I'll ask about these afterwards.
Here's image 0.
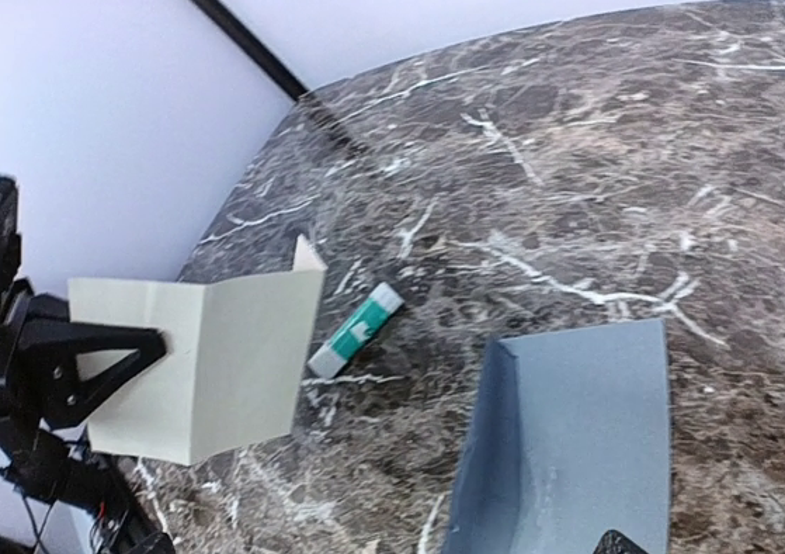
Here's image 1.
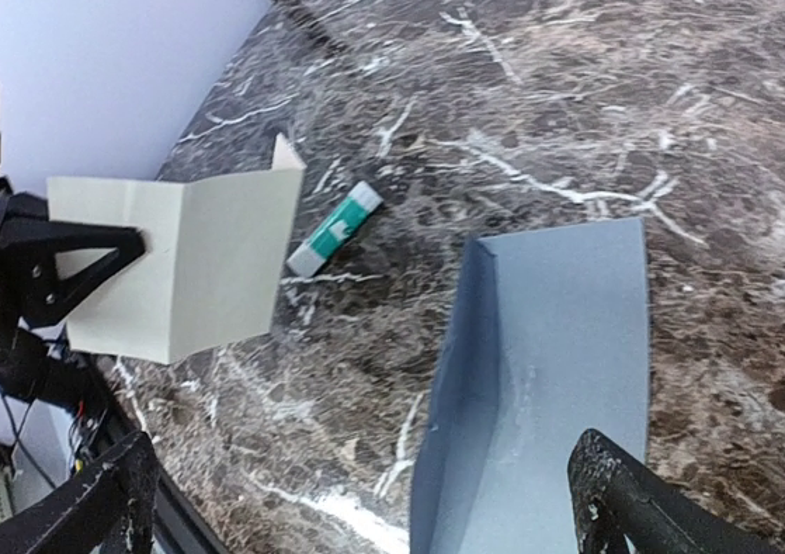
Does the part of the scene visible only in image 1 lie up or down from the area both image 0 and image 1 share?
down
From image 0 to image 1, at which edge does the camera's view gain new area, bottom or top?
bottom
